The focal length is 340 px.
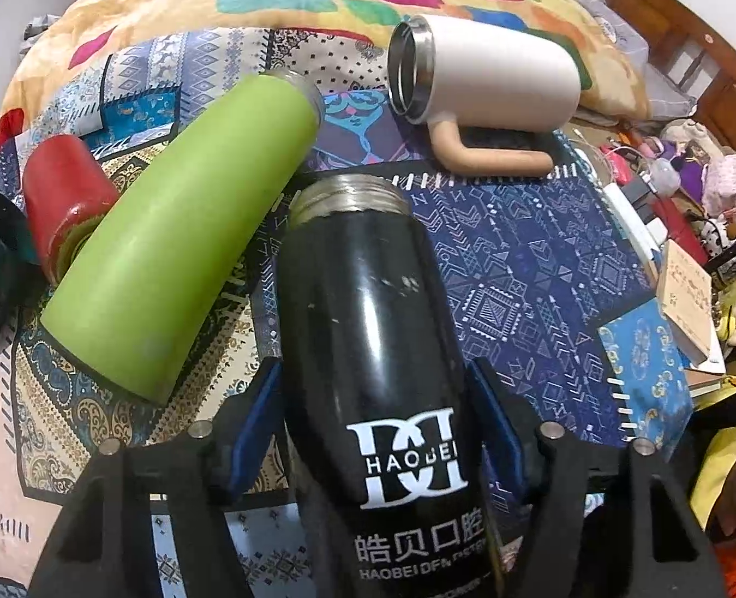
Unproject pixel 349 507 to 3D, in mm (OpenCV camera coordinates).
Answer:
(-5, 53, 73)

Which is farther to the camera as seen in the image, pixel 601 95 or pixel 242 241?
pixel 601 95

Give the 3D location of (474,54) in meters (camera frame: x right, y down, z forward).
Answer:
(0.065, -0.149, 0.158)

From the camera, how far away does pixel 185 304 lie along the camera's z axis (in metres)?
0.113

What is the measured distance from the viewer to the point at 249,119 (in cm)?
13.2

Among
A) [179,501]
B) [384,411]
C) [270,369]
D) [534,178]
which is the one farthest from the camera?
[534,178]

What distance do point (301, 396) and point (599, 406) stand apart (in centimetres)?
16.4

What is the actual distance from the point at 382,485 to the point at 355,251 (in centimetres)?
6.5

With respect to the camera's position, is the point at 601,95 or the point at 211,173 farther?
the point at 601,95

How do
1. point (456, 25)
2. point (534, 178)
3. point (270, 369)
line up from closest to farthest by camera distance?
point (270, 369) → point (456, 25) → point (534, 178)

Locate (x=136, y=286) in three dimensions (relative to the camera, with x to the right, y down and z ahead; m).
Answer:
(-0.080, -0.003, 0.095)

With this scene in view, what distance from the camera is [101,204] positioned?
0.115 meters

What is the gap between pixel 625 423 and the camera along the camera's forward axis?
0.147 metres

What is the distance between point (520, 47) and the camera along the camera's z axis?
0.162m

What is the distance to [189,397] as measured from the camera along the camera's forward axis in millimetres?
133

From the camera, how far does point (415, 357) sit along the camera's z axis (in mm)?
88

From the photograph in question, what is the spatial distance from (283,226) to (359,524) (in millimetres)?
148

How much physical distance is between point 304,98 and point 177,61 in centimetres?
29.8

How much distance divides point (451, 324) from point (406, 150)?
0.153 m

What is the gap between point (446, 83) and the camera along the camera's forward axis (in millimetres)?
168

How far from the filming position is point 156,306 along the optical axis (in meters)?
0.101

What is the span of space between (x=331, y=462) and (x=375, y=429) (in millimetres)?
15

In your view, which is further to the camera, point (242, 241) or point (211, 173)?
point (242, 241)
